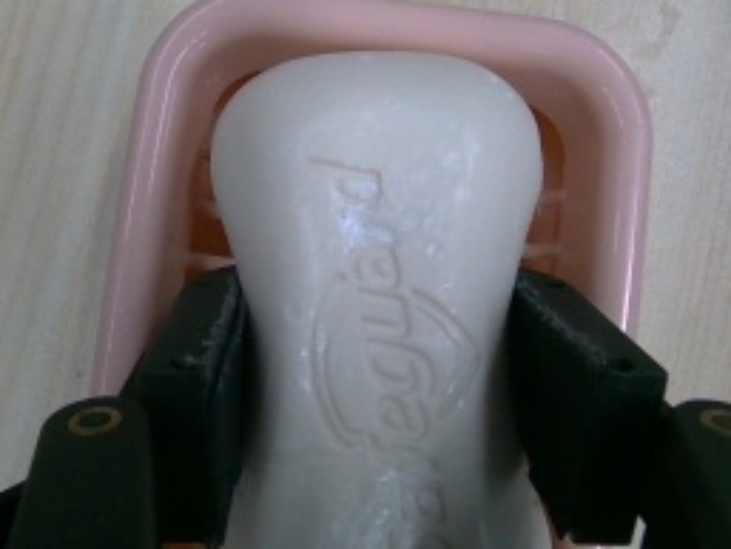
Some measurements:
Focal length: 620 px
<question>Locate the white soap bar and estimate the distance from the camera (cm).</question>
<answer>[385, 288], 7 centimetres</answer>
